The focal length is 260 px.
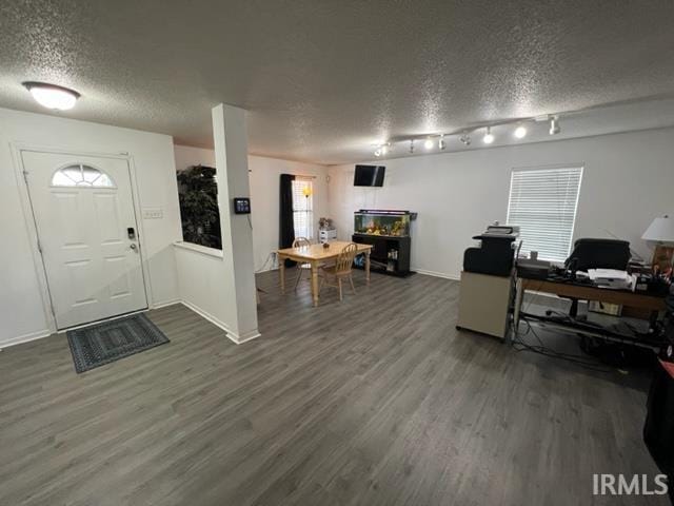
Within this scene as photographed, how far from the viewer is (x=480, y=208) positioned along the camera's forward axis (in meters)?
4.64

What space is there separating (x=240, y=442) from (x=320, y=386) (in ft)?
2.27

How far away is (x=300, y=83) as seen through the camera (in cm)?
203

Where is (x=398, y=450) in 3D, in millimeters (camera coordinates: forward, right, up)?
(1595, 371, -1188)

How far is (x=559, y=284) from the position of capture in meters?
2.55

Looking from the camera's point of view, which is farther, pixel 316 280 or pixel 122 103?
pixel 316 280

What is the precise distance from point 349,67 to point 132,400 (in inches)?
114

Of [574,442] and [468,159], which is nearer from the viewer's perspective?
[574,442]

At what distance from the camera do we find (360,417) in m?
1.84

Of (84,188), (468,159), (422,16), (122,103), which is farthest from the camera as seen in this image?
(468,159)

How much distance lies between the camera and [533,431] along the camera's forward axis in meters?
1.72

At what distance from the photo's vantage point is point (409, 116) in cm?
280

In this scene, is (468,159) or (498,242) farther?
(468,159)

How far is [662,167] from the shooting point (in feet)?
10.8

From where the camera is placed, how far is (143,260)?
11.7 feet

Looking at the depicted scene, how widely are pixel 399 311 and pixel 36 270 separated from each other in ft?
13.7

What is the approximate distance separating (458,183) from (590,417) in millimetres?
3872

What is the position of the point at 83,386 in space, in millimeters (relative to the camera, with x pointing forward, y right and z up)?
(2162, -2067, -1087)

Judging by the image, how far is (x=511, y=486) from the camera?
1391mm

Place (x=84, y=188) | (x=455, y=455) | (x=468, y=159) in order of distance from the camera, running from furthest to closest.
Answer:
(x=468, y=159) → (x=84, y=188) → (x=455, y=455)

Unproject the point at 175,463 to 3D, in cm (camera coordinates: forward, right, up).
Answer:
(153, -93, -121)

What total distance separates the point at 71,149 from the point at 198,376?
2.89 meters

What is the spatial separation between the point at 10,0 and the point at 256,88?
1257mm
